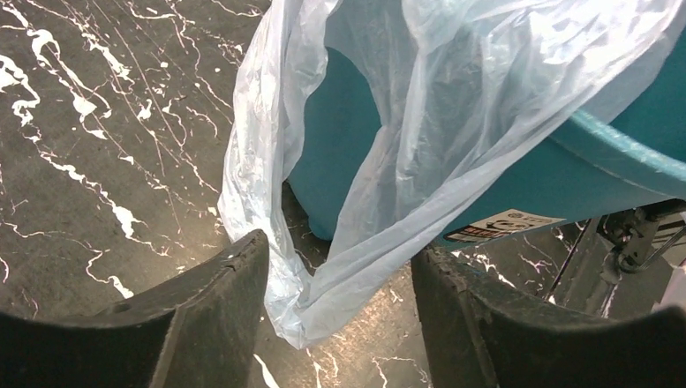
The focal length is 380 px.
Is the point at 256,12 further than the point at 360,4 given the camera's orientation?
Yes

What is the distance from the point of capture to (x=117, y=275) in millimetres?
295

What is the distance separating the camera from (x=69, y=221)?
11.68 inches

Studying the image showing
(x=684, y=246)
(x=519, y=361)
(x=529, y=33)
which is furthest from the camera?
(x=684, y=246)

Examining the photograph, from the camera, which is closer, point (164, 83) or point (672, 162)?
point (672, 162)

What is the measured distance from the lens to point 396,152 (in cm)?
11.9

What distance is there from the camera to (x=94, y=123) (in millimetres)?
327

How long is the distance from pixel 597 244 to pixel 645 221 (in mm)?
81

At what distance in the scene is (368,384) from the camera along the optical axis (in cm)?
32.6

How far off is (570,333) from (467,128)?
0.070 meters

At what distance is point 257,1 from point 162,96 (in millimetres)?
161

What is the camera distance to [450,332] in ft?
0.301

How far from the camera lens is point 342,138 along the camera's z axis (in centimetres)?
20.0

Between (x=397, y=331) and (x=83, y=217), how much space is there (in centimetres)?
28.2

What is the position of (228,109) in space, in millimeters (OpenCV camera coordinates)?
(-111, -82, 371)

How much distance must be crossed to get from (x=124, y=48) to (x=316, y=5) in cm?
31.8

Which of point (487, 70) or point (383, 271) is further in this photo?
point (383, 271)

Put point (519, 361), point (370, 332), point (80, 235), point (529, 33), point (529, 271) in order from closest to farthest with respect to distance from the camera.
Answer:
point (519, 361) → point (529, 33) → point (80, 235) → point (370, 332) → point (529, 271)

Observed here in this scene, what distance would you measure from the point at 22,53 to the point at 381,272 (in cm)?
38.6

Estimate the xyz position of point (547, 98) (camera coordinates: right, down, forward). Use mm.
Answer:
(50, -23, 92)

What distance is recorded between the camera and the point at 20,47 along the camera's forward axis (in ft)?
1.080

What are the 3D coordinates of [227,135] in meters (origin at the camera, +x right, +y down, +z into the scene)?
(-0.109, -0.056, 0.361)

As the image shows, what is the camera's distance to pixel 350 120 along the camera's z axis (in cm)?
18.3
